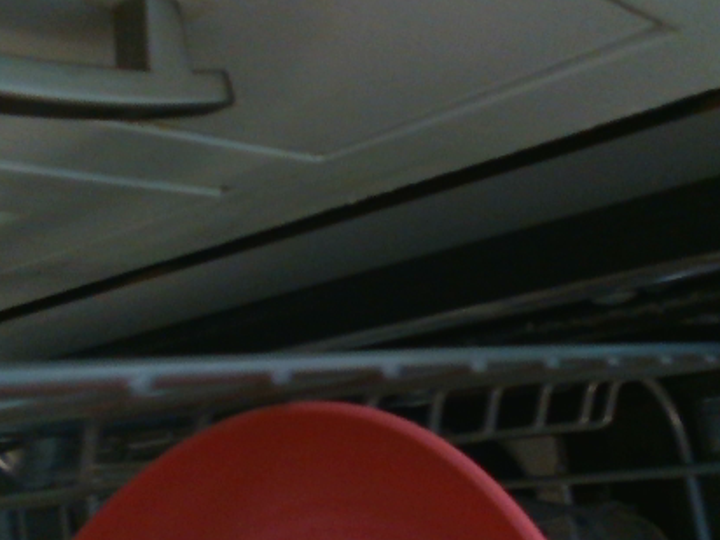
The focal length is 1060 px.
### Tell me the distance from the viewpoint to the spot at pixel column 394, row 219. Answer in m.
Close to 0.434 m.

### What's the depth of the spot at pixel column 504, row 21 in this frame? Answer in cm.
Its depth is about 25.2 cm.

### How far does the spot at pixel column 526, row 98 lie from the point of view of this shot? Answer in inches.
Depth: 12.2 in.

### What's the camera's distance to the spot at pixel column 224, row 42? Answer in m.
0.241 m from the camera.

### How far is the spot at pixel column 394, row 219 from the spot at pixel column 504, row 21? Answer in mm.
roughly 188 mm

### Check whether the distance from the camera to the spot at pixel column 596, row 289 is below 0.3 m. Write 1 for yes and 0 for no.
0

